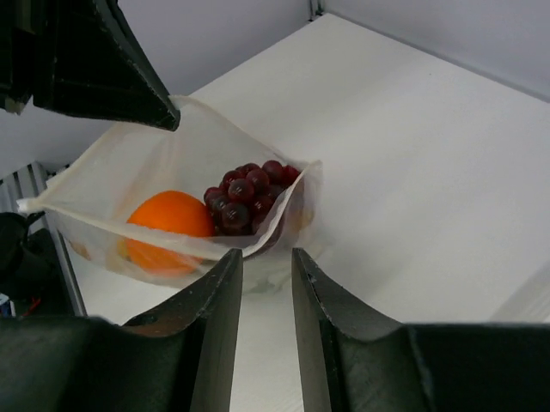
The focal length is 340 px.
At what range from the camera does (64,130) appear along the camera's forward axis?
0.680 metres

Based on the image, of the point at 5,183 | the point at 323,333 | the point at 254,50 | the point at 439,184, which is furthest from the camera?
the point at 254,50

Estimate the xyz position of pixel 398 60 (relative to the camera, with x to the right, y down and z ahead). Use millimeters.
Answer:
(229, -276, 620)

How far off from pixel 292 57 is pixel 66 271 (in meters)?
0.573

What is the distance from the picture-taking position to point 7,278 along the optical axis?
16.80 inches

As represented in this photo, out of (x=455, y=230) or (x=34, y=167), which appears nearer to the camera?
(x=455, y=230)

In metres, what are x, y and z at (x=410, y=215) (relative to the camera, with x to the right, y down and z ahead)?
(0.174, 0.009, 0.431)

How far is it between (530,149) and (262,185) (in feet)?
1.323

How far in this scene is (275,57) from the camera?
0.714 meters

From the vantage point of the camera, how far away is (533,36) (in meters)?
0.479

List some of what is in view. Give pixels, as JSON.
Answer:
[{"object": "orange", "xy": [168, 219]}, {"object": "zip-top bag", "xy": [120, 163]}]

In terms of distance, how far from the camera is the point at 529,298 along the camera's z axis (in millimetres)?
347

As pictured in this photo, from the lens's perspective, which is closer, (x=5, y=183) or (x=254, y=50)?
(x=5, y=183)

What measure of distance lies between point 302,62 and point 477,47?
0.311m

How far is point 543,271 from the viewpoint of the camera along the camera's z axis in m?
0.359

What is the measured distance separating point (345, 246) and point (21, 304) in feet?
1.493

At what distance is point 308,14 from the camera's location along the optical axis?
0.828 m

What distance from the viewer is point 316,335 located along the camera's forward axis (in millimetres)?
69
